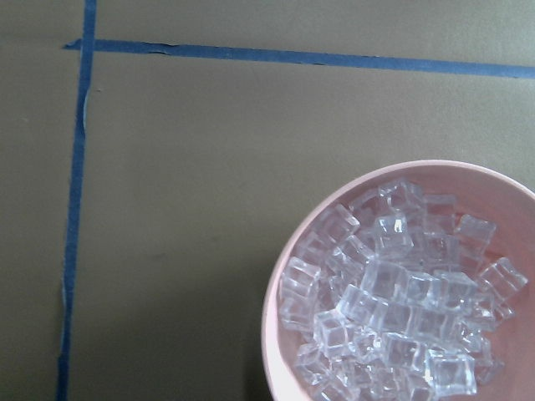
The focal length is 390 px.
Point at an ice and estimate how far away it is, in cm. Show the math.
Position in the image: (402, 351)
Edges: (383, 348), (424, 355)
Size in the image = sqrt((424 - 383)**2 + (355 - 348)**2) = 42 px
Actual size ~ 2.9 cm
Distance = focal length * actual size / size in the image = 390 * 2.9 / 42 = 26.9 cm
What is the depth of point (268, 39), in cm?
32.6
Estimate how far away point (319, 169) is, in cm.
32.6
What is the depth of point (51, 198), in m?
0.32
